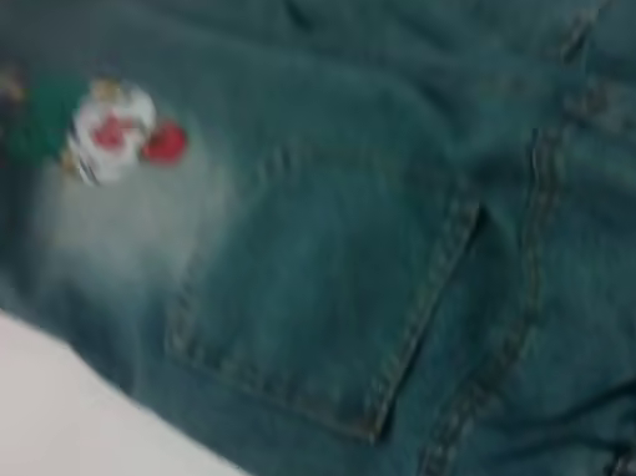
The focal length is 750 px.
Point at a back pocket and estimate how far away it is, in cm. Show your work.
Location: (306, 305)
Edge pixels: (263, 398), (369, 167)
Size in the image = √((369 - 263)² + (398 - 167)²) = 254 px
Real size ≈ 11.5 cm
Depth = focal length · real size / size in the image = 750 · 11.5 / 254 = 34.0 cm
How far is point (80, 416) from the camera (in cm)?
37.5
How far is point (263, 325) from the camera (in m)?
0.346
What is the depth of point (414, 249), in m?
0.327
